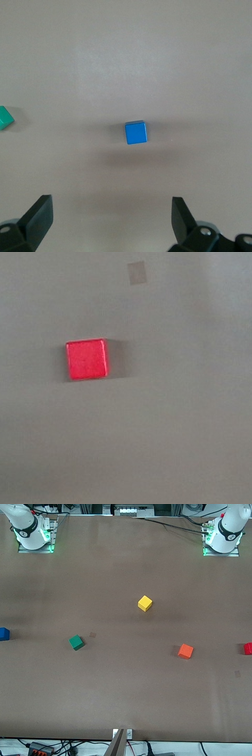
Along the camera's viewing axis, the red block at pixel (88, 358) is 53.2 centimeters out.
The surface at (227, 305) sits 56.4 centimeters from the camera.
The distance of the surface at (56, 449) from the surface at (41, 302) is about 21.2 centimeters.
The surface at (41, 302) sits 57.0 centimeters from the camera.
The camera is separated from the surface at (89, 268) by 56.3 centimeters.
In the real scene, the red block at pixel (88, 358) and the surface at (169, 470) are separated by 20.5 centimeters, point to point.
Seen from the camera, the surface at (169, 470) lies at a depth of 59.0 centimeters.
